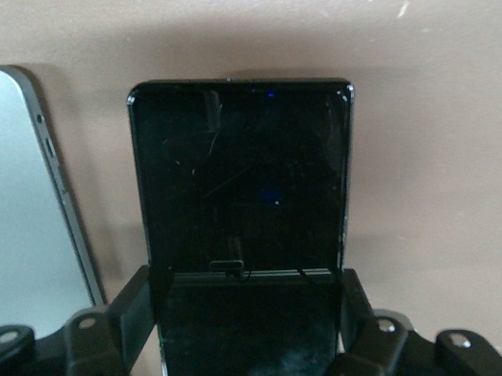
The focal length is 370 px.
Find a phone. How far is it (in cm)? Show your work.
Position in the image: (241, 160)
Edge pixels: (146, 229), (346, 227)
Size in the image = sqrt((346 - 146)^2 + (229 - 227)^2) = 200 px
Real size: about 6.8 cm
Depth = focal length * real size / size in the image = 370 * 6.8 / 200 = 12.6 cm
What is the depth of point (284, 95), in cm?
11.2
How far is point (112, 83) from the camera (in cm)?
14.4
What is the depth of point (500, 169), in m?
0.157
